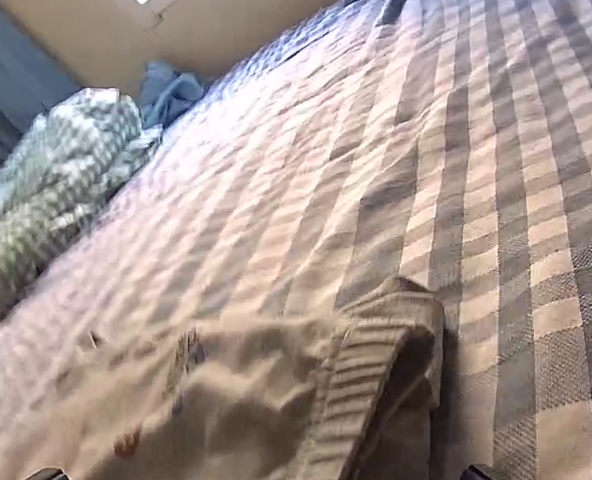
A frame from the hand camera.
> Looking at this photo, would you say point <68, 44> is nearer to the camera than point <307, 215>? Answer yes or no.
No.
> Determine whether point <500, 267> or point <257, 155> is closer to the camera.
point <500, 267>
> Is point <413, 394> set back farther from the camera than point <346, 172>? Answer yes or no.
No.
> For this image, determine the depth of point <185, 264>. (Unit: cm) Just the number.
46.6
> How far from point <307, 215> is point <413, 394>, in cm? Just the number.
23.2
